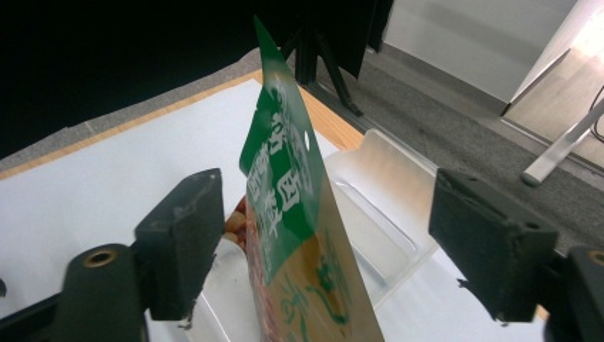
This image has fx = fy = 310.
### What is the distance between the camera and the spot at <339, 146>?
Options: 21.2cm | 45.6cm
45.6cm

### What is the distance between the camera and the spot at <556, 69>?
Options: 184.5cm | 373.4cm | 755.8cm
184.5cm

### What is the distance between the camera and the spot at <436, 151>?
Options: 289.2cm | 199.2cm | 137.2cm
137.2cm

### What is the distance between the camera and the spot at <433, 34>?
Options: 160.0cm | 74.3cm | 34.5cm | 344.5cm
160.0cm

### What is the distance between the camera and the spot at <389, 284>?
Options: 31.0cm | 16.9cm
31.0cm

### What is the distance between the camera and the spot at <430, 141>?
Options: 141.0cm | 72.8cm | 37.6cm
141.0cm

